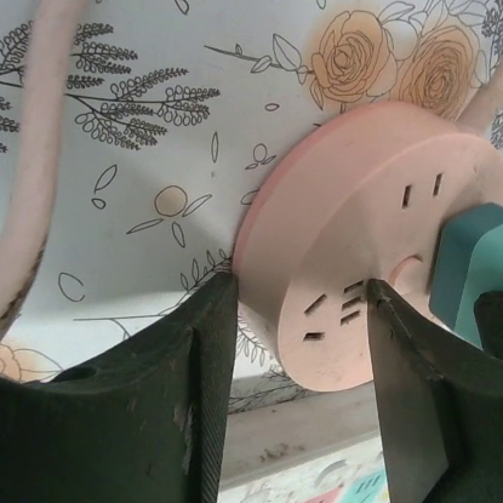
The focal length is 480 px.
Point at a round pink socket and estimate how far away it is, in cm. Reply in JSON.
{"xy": [361, 236], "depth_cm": 13.4}
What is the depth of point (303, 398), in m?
0.217
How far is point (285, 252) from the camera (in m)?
0.130
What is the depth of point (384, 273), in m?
0.150
